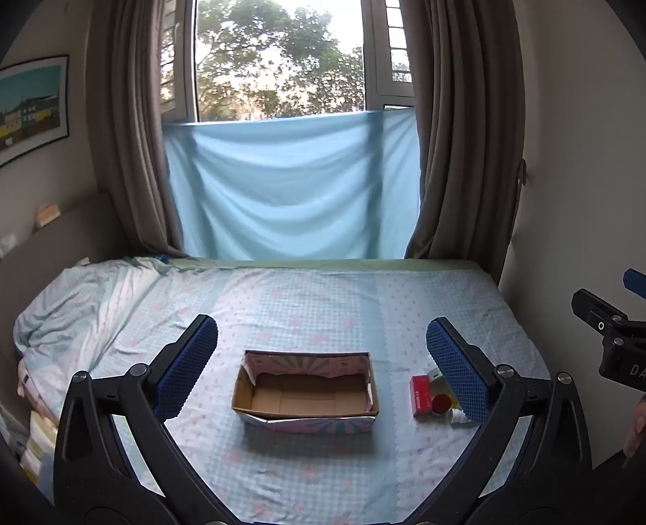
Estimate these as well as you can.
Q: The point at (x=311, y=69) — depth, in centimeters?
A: The point at (x=311, y=69) sits about 92 cm away.
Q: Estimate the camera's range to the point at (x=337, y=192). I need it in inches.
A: Maybe 46 in.
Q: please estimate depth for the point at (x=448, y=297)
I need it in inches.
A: Estimated at 33 in.
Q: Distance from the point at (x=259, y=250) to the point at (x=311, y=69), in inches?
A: 38 in or so.
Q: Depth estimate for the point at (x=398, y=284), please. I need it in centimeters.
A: The camera is 91 cm from the point at (x=398, y=284).
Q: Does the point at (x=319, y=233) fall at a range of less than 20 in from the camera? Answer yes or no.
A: No.
